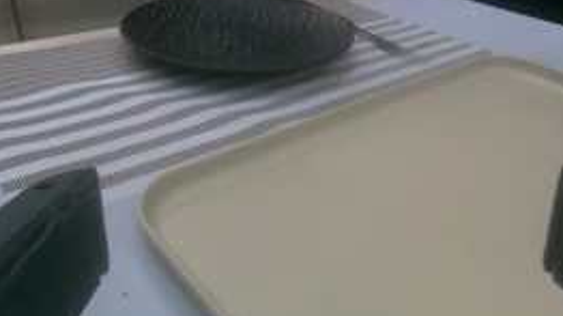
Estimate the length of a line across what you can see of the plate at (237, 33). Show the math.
Real span: about 20.1 cm
Edges: (121, 25), (350, 41)
Span in the image = sqrt((350 - 121)^2 + (41 - 25)^2) = 230 px
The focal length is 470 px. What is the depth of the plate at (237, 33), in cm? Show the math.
Distance from the camera = focal length * real span / span in the image = 470 * 20.1 / 230 = 41.1 cm
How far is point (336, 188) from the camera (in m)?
0.26
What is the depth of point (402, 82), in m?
0.39
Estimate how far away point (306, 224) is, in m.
0.23
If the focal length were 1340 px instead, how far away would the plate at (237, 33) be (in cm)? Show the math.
Distance from the camera = focal length * real span / span in the image = 1340 * 20.1 / 230 = 117.1 cm
